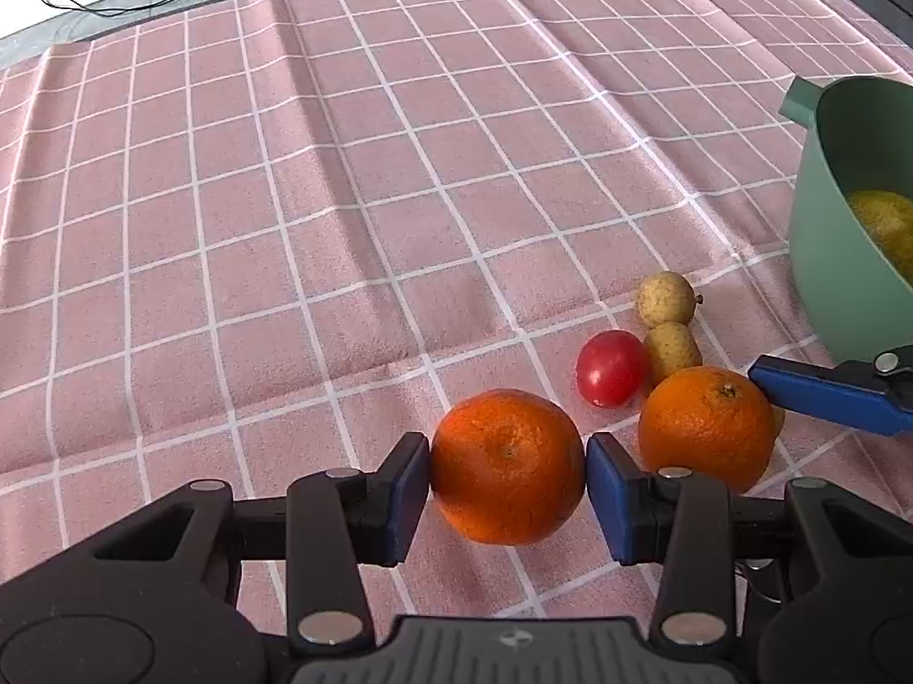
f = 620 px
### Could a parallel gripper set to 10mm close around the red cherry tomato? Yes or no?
no

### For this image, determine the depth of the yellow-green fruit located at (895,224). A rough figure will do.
220mm

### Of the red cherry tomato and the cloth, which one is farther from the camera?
the cloth

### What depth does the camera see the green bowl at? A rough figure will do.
292mm

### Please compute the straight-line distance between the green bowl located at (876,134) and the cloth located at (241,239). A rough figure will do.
332mm

